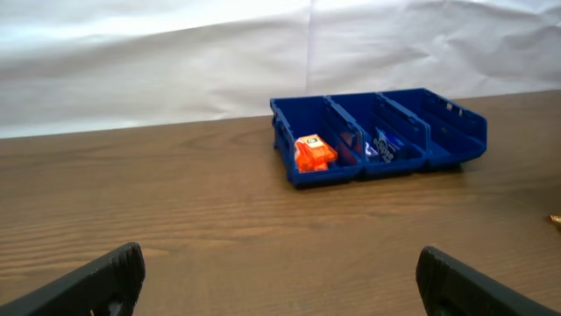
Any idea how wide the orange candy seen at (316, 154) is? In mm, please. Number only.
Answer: 58
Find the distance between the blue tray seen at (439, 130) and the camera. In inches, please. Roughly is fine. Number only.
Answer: 19
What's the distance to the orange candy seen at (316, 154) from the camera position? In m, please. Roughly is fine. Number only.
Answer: 0.41
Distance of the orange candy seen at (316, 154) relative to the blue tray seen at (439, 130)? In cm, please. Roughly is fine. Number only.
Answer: 23
